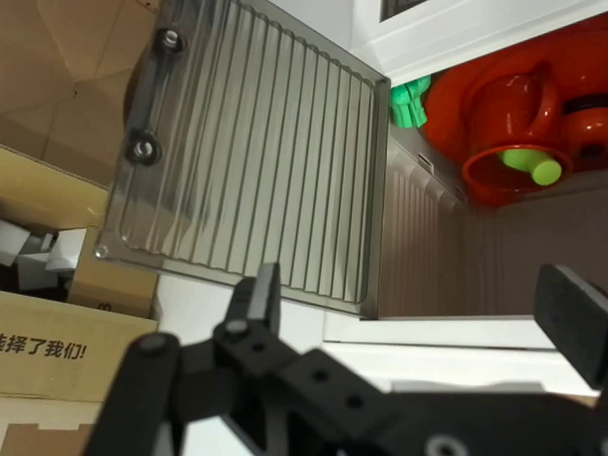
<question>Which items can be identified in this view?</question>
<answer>A clear ridged panel, cardboard boxes, a red mug, a red plate-like item, a green object and a black gripper</answer>
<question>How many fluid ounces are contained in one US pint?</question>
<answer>16 fluid ounces</answer>
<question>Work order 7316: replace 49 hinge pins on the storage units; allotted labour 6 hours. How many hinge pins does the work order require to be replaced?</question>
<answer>49 hinge pins</answer>
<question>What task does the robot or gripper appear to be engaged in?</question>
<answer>It appears to be handling or reaching into an open white container that holds red kitchenware.</answer>
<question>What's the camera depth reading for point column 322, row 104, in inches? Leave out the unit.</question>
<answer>13.7</answer>
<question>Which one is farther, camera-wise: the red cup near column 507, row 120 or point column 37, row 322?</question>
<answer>point column 37, row 322</answer>
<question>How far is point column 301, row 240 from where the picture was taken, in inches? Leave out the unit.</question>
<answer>12.2</answer>
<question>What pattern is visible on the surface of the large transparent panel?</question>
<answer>Parallel raised ridges</answer>
